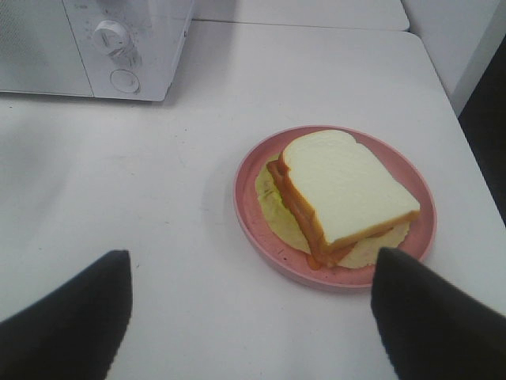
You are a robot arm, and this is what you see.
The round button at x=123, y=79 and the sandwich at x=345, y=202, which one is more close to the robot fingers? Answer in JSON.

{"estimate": "sandwich"}

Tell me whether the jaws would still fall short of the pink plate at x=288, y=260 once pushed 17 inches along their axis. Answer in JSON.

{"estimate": false}

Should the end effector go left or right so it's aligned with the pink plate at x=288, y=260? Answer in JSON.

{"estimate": "right"}

